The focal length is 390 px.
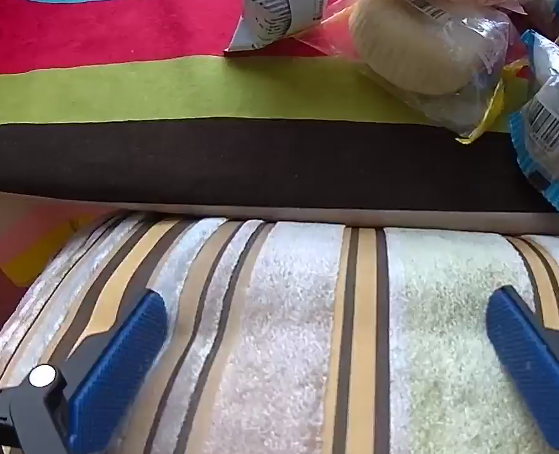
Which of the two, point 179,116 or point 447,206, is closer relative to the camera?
point 447,206

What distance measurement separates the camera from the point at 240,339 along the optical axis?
0.107 metres

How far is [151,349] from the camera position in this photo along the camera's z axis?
0.102 metres

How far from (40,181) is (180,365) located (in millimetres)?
135

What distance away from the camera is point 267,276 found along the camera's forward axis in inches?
4.84

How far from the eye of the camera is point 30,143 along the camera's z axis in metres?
0.181

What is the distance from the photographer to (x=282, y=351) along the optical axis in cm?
10.1

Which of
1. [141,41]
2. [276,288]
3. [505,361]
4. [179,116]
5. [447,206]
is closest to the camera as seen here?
[505,361]

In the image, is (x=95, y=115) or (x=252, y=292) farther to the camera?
(x=95, y=115)

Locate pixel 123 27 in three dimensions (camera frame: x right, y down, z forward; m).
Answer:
(-0.104, -0.123, 0.211)

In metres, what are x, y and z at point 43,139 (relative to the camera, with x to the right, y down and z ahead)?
(-0.132, -0.043, 0.181)

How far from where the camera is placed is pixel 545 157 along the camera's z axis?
13.5cm

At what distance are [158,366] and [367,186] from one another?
10.9 centimetres

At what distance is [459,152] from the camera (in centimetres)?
16.5

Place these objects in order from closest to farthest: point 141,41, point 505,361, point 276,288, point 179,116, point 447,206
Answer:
point 505,361 < point 276,288 < point 447,206 < point 179,116 < point 141,41

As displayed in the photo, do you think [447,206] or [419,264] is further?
[447,206]

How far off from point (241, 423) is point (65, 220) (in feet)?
0.534

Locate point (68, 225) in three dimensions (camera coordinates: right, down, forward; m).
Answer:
(-0.122, 0.002, 0.200)

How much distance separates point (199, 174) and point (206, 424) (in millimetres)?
110

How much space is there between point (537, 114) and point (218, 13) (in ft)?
0.615

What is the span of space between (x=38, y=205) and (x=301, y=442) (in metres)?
0.183

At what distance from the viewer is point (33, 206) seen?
0.616 feet

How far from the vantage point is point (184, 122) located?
0.179m
